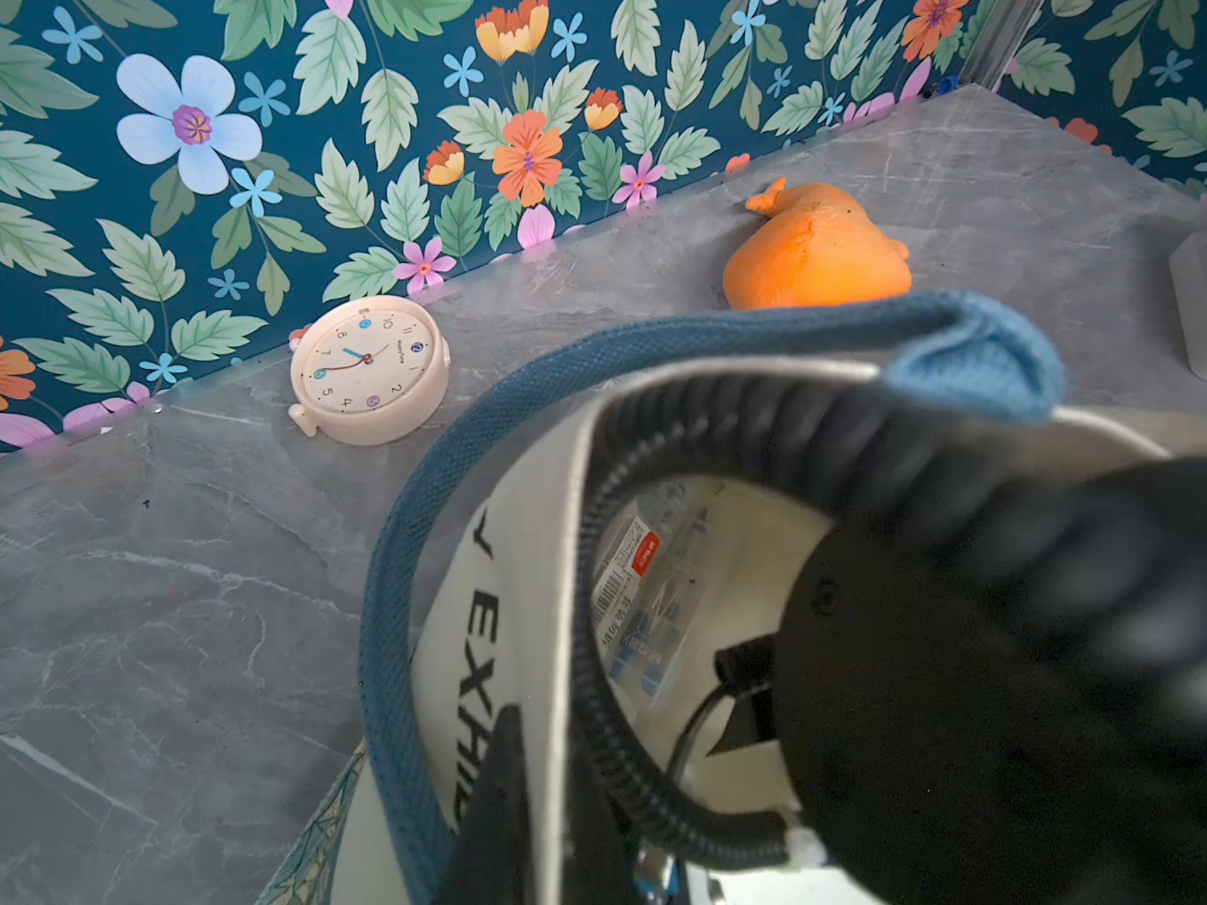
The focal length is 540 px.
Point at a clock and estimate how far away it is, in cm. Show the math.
Position in the image: (371, 355)
Edge pixels: (291, 367), (448, 373)
Apparent size = √((448 − 291)² + (373 − 367)²) = 157 px
Physical size ≈ 13.1 cm
Depth = focal length × physical size ÷ apparent size = 540 × 13.1 ÷ 157 = 45.1 cm
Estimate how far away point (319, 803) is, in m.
0.313
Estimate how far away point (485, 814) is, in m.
0.068
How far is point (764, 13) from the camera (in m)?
0.507
